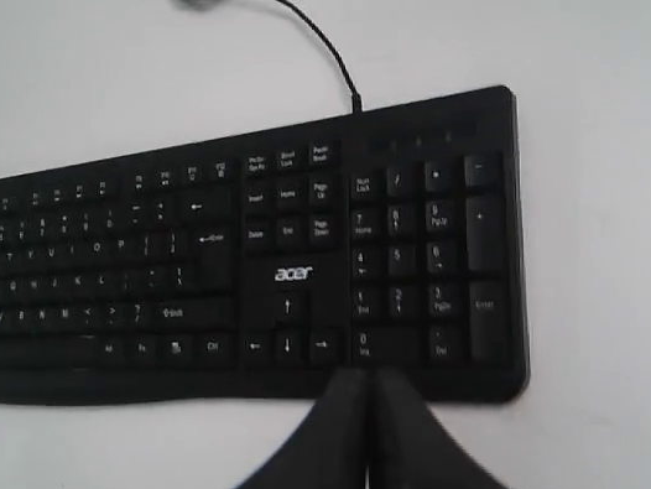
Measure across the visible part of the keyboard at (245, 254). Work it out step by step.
Real size ~ 14.2 cm
Edges: (245, 135), (247, 397)
Size in pixels = sqrt((247 - 245)**2 + (397 - 135)**2) = 262 px
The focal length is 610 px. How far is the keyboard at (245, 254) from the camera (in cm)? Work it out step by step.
Distance from the camera = focal length * real size / size in pixels = 610 * 14.2 / 262 = 33.1 cm
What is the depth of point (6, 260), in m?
0.401
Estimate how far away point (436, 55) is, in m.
0.323
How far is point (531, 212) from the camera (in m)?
0.288
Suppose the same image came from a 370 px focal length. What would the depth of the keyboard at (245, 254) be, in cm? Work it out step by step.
Distance from the camera = focal length * real size / size in pixels = 370 * 14.2 / 262 = 20.1 cm
